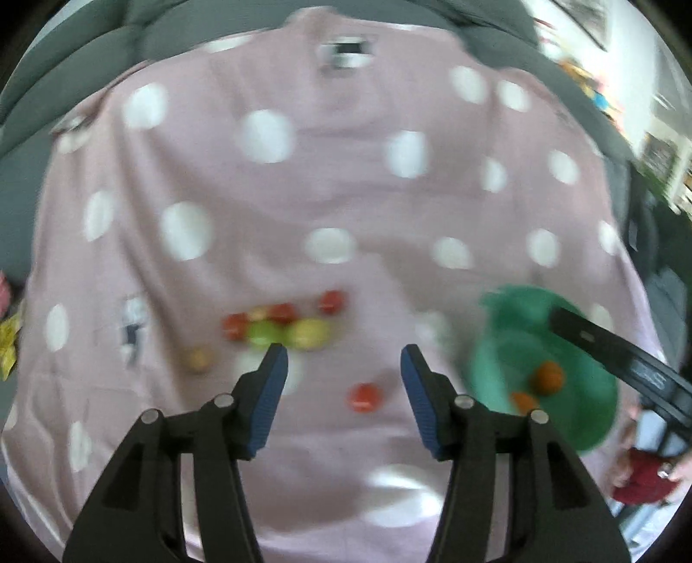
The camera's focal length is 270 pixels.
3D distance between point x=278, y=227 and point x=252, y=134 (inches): 5.1
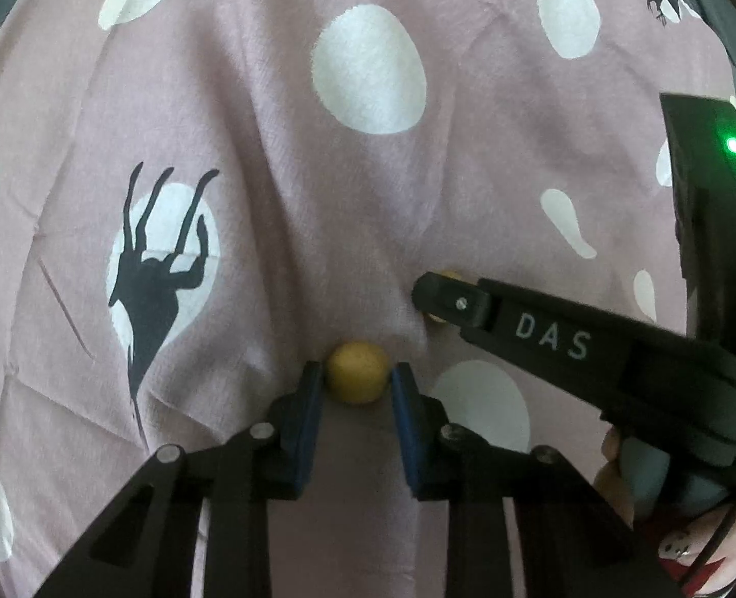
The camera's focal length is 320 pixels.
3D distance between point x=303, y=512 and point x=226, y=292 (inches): 3.4
